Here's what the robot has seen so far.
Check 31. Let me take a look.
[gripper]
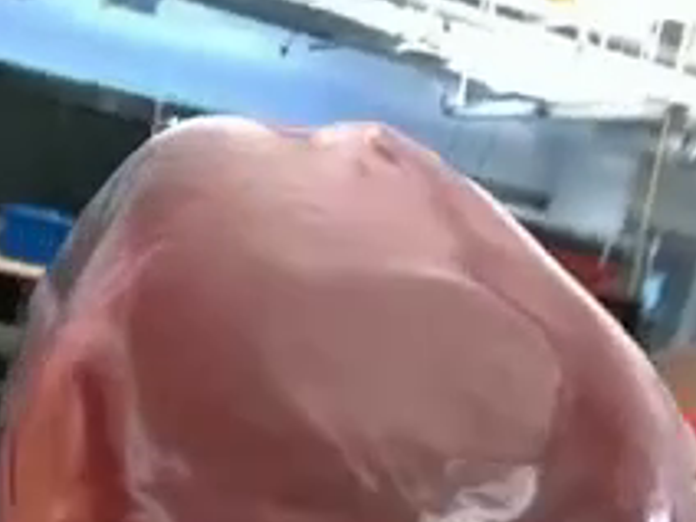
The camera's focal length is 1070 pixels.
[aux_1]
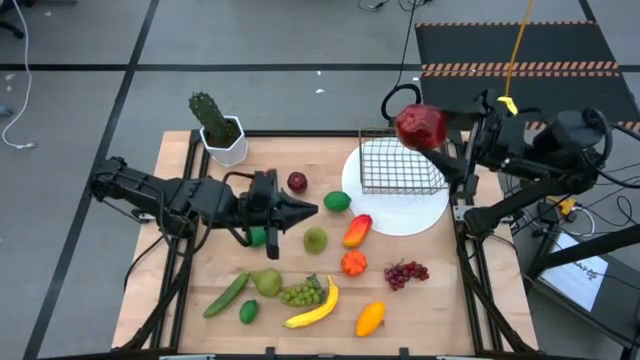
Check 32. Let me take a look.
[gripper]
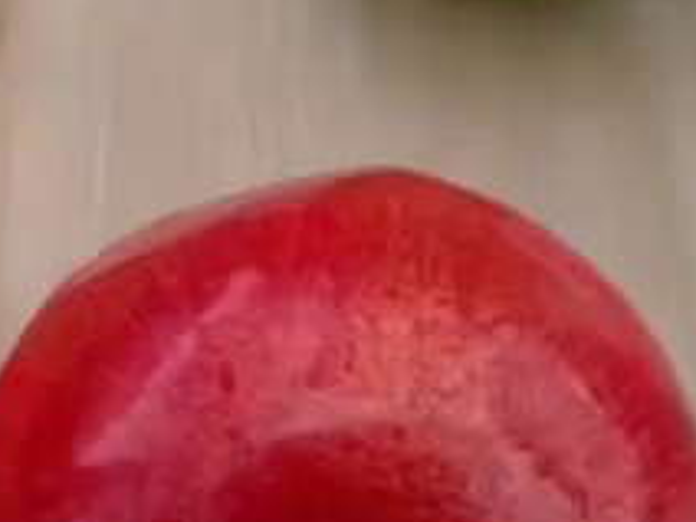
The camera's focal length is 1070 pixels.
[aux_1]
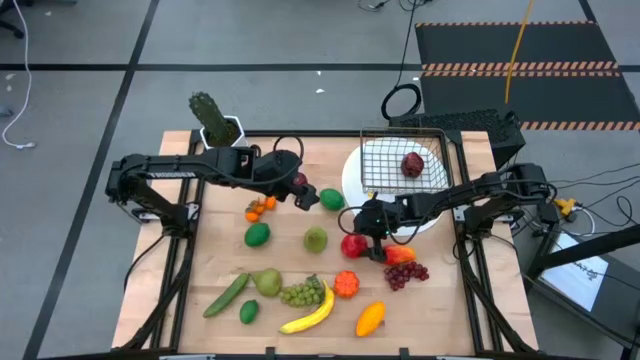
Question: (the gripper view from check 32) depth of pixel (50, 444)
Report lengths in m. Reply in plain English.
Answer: Roughly 0.09 m.

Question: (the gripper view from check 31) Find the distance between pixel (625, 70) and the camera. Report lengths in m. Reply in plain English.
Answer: Somewhere near 5.29 m.

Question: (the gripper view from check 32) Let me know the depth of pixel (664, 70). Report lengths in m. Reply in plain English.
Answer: It's roughly 0.17 m from the lens.

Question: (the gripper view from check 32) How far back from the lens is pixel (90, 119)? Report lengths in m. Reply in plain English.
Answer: I'd estimate 0.19 m.

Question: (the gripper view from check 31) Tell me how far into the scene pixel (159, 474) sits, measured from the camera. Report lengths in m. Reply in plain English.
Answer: Maybe 0.08 m.

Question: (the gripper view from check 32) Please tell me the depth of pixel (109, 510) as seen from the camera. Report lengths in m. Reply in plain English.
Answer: Close to 0.08 m.

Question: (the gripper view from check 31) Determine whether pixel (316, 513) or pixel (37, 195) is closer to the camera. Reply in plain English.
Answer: Should be pixel (316, 513).

